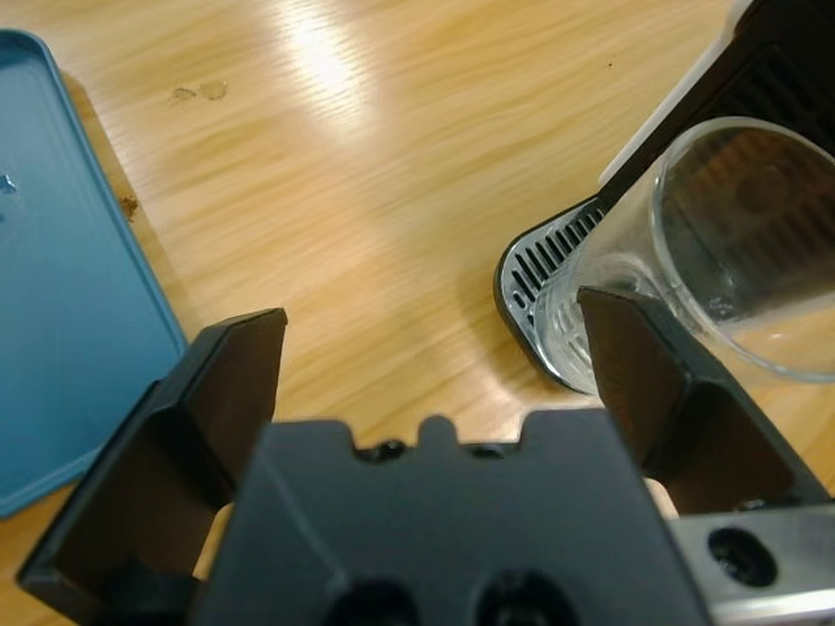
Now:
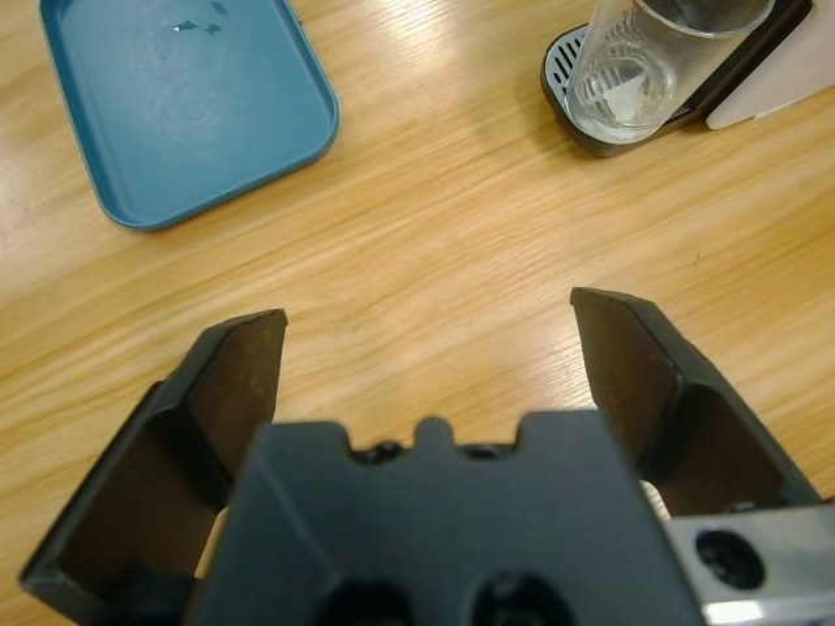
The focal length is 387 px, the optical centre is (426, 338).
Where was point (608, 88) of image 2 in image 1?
hidden
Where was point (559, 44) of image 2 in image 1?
[517, 251]
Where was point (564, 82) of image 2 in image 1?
[529, 308]
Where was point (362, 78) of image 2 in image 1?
[235, 287]
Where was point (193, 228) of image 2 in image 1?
out of view
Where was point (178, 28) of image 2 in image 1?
out of view
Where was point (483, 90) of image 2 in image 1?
[415, 299]
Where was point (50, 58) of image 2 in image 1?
out of view
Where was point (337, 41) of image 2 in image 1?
[196, 229]
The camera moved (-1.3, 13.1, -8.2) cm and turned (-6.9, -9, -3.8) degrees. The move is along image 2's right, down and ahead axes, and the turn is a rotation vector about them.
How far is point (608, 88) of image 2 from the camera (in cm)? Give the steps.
In image 1: hidden, so can't triangulate
Estimated depth ≈ 20.4 cm
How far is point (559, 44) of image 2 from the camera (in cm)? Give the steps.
In image 1: (517, 251)
Lens distortion: small
With the camera's turn undone = (517, 251) rotated by (6.9, 9, 3.8) degrees = (597, 203)
Shift in y = 203 - 44 = 159 px
Pixels from centre = 203 - 338 = -135 px
Depth = (focal length × move down - pixels from centre × move ahead) / shift = (387 × 13.1 - (-135) × (-8.2)) / 159 = (5069.7 - 1107) / 159 = 3962.7 / 159 = 24.9 cm
